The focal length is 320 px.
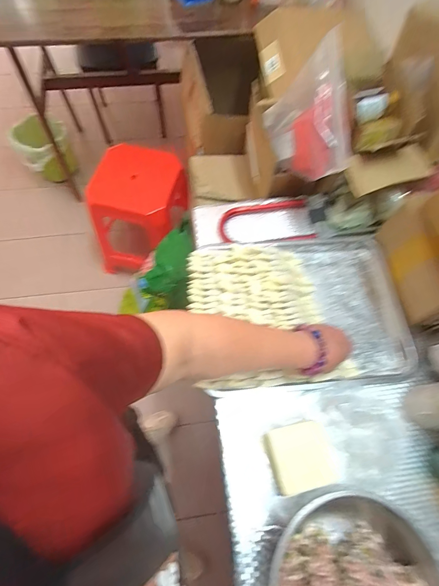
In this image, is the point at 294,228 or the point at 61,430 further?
the point at 294,228

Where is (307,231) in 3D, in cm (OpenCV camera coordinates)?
(19.3, -13.6, 69.5)

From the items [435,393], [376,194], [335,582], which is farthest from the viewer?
[376,194]

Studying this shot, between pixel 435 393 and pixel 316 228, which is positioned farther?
pixel 316 228

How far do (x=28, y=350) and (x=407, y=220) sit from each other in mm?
650

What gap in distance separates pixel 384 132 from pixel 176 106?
1.453 metres

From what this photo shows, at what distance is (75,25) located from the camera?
1073 millimetres

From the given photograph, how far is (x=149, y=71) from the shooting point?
1408mm

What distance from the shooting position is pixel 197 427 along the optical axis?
121.9cm

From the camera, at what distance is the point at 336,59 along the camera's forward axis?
553mm

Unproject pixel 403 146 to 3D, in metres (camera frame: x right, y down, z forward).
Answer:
(0.381, -0.305, 0.656)

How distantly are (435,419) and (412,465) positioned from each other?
0.338ft

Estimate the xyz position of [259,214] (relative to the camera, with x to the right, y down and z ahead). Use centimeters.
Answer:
(9.0, -17.8, 71.8)

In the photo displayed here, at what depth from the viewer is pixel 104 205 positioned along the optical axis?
3.621 ft

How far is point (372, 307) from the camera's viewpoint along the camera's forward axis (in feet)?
2.101

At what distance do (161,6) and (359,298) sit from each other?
1176 millimetres

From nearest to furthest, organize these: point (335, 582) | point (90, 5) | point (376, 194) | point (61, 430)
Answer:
point (61, 430) < point (335, 582) < point (376, 194) < point (90, 5)

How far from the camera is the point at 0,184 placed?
1.754 m

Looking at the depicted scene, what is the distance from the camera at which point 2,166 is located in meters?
1.701

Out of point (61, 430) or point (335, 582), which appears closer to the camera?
point (61, 430)

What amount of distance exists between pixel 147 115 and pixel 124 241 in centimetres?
88.1

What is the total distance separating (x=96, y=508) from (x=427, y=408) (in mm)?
526

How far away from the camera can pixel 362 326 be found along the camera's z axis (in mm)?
622
